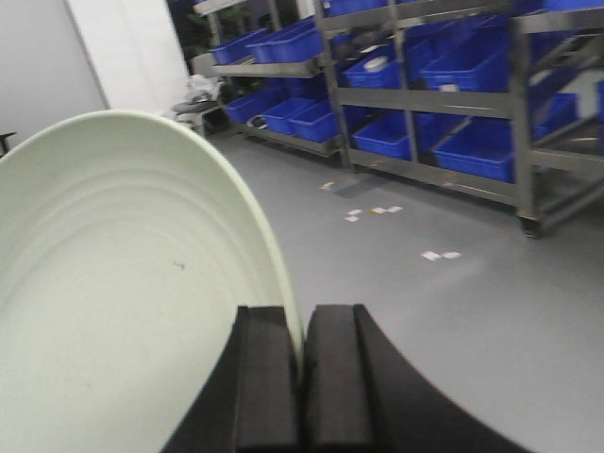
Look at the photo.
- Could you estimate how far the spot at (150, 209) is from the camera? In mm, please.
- About 162 mm.
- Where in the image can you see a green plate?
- (124, 284)
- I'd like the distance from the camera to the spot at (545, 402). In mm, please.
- About 1284 mm.
